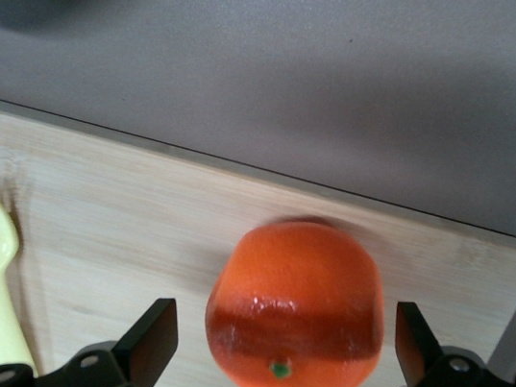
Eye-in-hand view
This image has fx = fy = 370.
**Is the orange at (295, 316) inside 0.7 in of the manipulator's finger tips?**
no

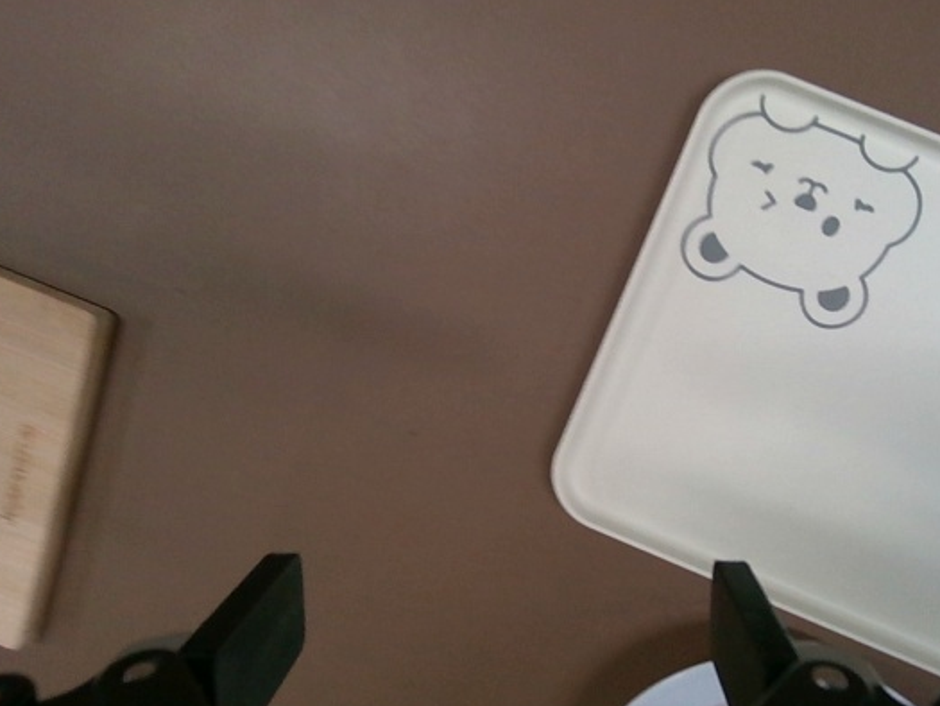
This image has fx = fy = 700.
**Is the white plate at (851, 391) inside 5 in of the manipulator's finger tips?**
no

